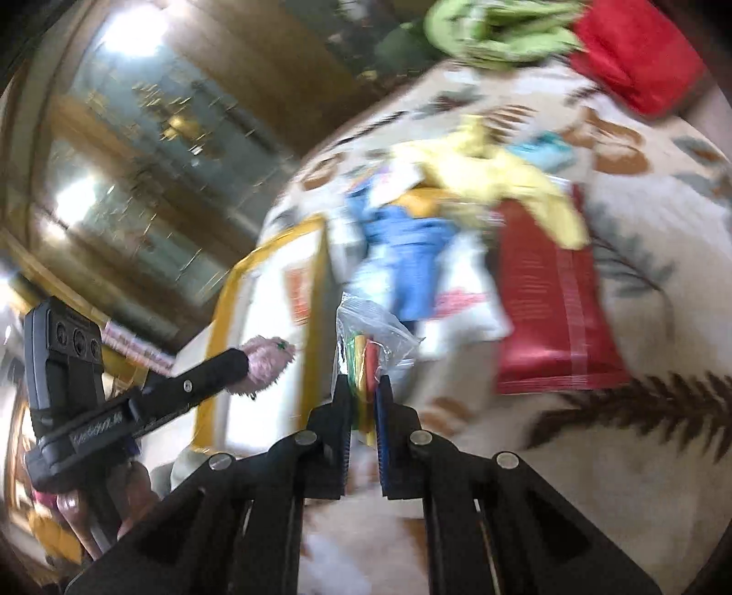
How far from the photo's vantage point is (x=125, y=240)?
48.93 inches

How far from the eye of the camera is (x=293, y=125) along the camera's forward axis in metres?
0.934

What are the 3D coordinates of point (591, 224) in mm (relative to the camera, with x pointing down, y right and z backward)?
(-68, 182, -162)

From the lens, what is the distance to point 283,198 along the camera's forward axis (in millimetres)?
632

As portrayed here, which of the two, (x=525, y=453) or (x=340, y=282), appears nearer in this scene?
(x=525, y=453)

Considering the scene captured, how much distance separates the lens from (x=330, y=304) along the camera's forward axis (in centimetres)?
29.2

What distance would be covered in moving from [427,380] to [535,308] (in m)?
0.094

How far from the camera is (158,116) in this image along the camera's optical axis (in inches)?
30.11

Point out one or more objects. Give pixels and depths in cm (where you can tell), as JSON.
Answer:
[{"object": "red packet", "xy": [549, 320], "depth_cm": 13.7}, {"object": "patterned bedspread", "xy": [617, 434]}]

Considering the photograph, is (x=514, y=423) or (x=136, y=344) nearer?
(x=514, y=423)

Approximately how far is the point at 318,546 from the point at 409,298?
186mm

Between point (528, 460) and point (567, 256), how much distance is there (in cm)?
12.5

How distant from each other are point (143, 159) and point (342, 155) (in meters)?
1.163

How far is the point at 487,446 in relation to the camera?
13.9 centimetres

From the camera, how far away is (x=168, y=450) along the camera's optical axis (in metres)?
1.470

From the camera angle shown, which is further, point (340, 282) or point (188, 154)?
point (188, 154)

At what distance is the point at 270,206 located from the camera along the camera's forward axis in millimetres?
1244

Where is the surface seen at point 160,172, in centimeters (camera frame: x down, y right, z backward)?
(-66.3, -98.3, -98.4)
